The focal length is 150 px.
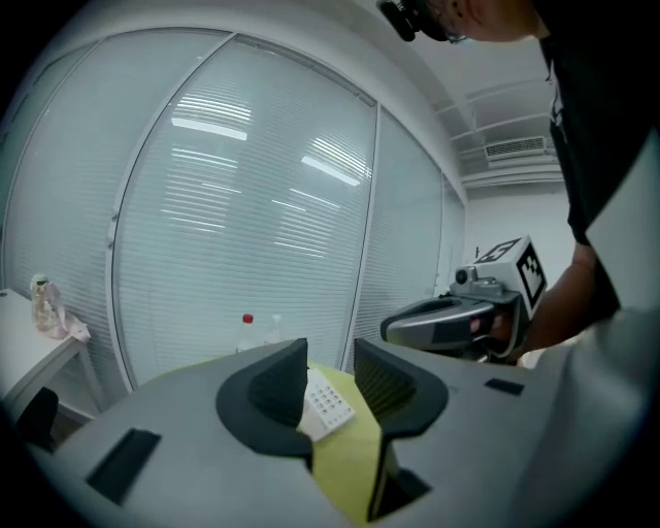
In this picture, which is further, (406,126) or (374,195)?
(406,126)

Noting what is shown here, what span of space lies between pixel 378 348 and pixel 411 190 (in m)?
1.34

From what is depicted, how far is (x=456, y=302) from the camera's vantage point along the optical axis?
140mm

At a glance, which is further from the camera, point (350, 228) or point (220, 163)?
point (350, 228)

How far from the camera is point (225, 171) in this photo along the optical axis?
1.563 ft

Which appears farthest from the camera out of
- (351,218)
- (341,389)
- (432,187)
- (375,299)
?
(432,187)

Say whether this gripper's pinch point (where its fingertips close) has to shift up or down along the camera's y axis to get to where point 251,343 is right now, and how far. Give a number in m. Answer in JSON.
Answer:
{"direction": "down", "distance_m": 0.194}

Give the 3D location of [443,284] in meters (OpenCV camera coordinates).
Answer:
(1.335, 0.242, 1.579)

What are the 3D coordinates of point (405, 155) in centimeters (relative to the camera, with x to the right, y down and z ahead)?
(61.2, -88.0, 103.6)

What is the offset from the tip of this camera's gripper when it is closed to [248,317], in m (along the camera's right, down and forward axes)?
(-0.255, 0.108, 0.312)

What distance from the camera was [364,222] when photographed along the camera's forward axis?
0.85 metres

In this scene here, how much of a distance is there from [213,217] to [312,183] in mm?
446

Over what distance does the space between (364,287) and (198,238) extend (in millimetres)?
830

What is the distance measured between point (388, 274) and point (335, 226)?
0.50 metres

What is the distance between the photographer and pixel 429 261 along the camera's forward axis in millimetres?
1319

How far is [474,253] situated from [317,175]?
8.829 ft

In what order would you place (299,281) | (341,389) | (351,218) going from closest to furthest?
(341,389) < (299,281) < (351,218)

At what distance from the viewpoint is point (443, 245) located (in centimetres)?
150.3

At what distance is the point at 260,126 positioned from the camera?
0.51 m

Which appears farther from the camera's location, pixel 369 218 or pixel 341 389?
pixel 369 218

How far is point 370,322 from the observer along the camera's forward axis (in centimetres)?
94.3

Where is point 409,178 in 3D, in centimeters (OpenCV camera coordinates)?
(63.6, -67.7, 107.1)

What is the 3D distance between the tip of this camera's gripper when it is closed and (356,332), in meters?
0.87

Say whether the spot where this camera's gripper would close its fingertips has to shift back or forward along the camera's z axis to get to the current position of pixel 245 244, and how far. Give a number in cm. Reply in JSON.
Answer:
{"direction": "forward", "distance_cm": 44.7}

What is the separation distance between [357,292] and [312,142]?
2.675ft

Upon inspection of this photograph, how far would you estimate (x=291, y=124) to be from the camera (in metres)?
0.58

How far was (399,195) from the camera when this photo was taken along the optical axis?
3.298ft
